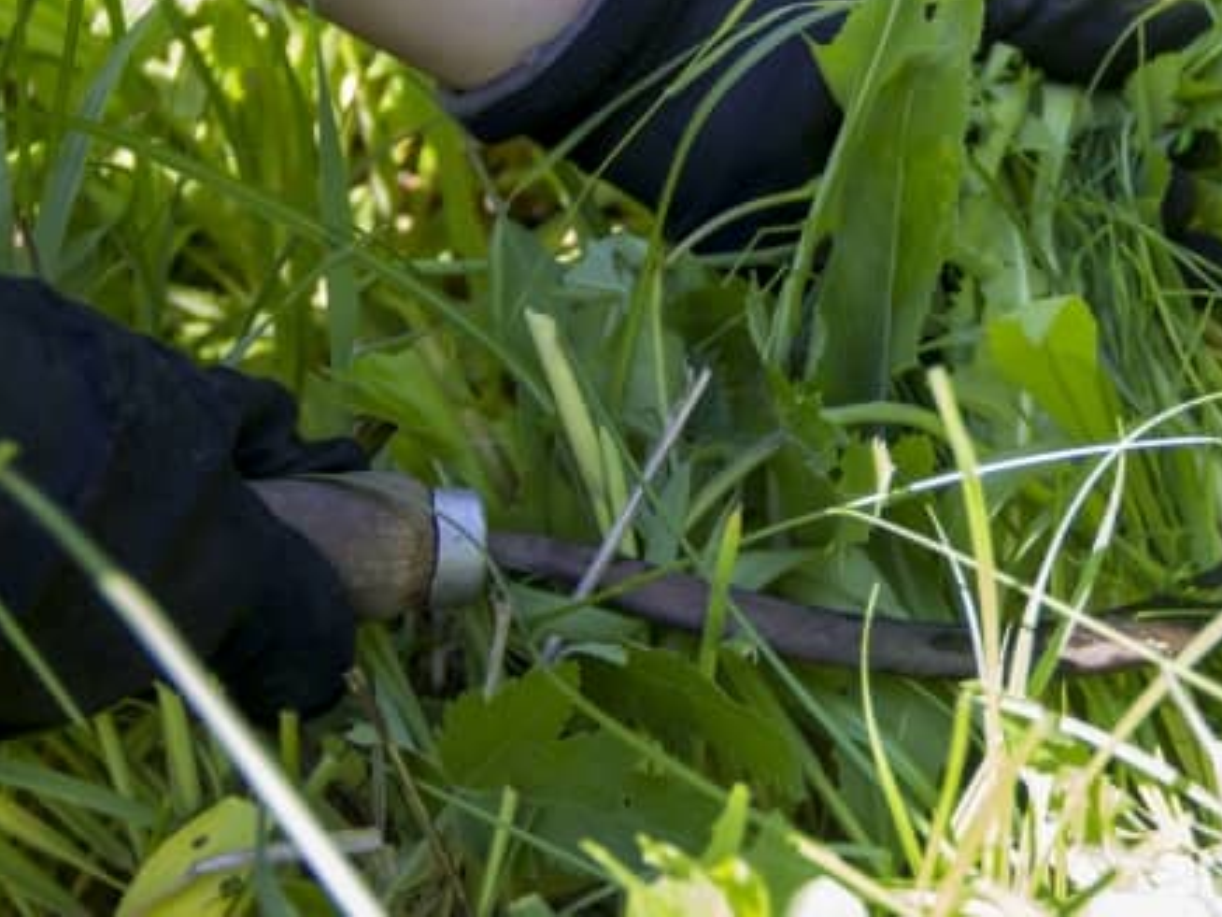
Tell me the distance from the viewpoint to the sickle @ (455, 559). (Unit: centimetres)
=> 83.8 cm.
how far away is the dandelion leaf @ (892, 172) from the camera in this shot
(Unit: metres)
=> 0.902 m.
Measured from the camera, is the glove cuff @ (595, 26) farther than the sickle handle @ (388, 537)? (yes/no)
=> Yes.
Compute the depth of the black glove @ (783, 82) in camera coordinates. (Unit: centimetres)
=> 96.9 cm.
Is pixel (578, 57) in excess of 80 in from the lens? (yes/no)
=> No.
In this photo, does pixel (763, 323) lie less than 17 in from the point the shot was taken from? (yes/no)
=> No.
